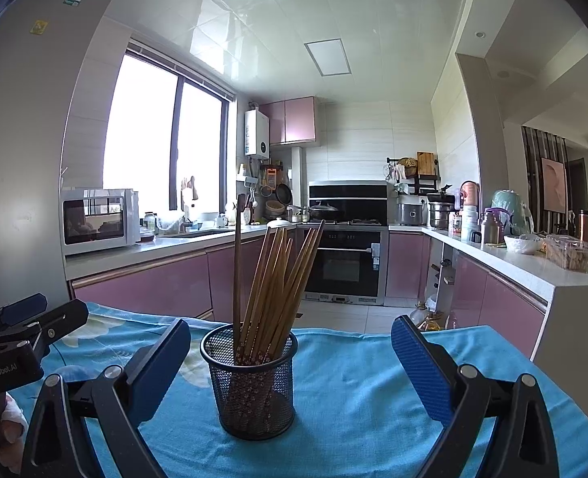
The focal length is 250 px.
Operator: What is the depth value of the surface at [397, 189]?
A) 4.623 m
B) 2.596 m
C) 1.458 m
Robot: B
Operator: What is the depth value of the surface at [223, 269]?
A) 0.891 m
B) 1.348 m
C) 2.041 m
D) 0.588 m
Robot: B
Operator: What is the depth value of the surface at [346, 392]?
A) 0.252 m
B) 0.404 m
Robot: A
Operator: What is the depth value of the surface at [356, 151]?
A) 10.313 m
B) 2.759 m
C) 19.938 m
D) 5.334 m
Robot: B
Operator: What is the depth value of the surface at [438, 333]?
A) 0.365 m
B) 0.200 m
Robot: A
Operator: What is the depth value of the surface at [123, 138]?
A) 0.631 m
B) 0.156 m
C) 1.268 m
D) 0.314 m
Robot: C
